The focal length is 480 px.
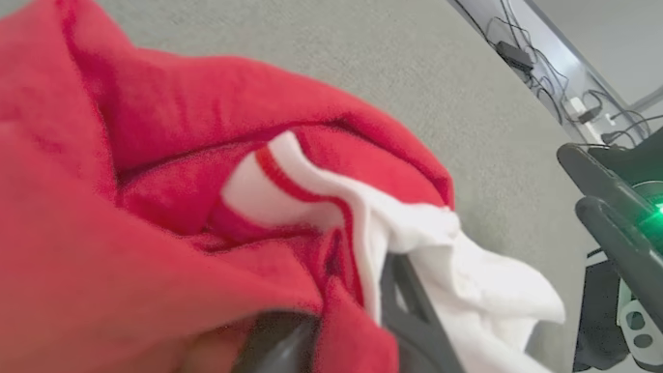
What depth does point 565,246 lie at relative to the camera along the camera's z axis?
41.4 cm

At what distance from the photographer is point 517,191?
414mm

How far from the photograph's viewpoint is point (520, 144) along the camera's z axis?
1.489 ft

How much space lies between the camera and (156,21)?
287 millimetres

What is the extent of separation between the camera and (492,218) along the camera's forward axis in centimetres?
37.4

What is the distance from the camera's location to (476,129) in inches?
16.66
